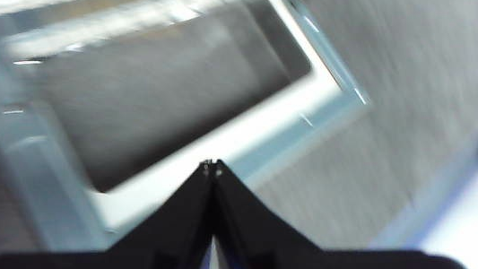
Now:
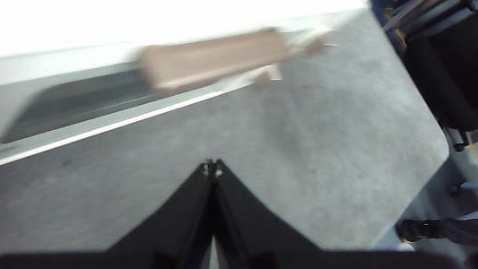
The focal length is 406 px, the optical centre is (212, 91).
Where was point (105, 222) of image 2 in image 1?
[147, 103]
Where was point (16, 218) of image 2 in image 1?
[46, 93]
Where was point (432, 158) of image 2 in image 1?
out of view
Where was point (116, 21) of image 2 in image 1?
out of view
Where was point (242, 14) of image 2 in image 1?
out of view
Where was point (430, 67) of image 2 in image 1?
out of view
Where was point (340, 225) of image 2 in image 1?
[427, 121]
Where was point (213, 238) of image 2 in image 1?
on the gripper
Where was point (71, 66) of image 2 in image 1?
out of view
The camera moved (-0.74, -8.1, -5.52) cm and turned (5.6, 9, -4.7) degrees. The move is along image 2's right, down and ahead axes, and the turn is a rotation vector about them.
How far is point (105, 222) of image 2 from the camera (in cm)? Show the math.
In image 1: (147, 103)
Lens distortion: small
Without the rotation = (147, 103) rotated by (-5.6, -9, 4.7) degrees = (76, 136)
Shift in y = 136 - 222 = -86 px
Pixels from centre = 136 - 91 = 45 px
Depth = (focal length * move down - pixels from centre * move ahead) / shift = (406 * (-8.1) - 45 * (-5.52)) / (-86) = (-3288.6 - (-248.4)) / (-86) = -3040.2 / (-86) = 35.4 cm
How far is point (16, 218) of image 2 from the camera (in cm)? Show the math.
In image 1: (46, 93)
Lens distortion: small
Without the rotation = (46, 93) rotated by (-5.6, -9, 4.7) degrees = (-36, 117)
Shift in y = 117 - 218 = -101 px
Pixels from centre = 117 - 91 = 26 px
Depth = (focal length * move down - pixels from centre * move ahead) / shift = (406 * (-8.1) - 26 * (-5.52)) / (-101) = (-3288.6 - (-143.52)) / (-101) = -3145.08 / (-101) = 31.1 cm
